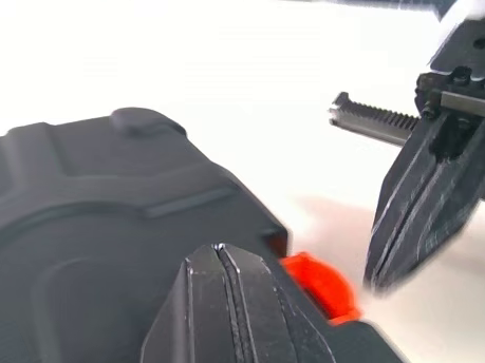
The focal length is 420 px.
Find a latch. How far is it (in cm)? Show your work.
Location: (317, 284)
Edge pixels: (297, 253), (355, 320)
Size in the image = sqrt((355 - 297)^2 + (320 - 253)^2) = 89 px
True size ≈ 2.6 cm
Depth = focal length * true size / size in the image = 420 * 2.6 / 89 = 12.3 cm
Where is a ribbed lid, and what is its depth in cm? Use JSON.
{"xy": [5, 300], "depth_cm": 11.9}
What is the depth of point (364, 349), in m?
0.113
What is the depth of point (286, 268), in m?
0.130
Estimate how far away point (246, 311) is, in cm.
6.7
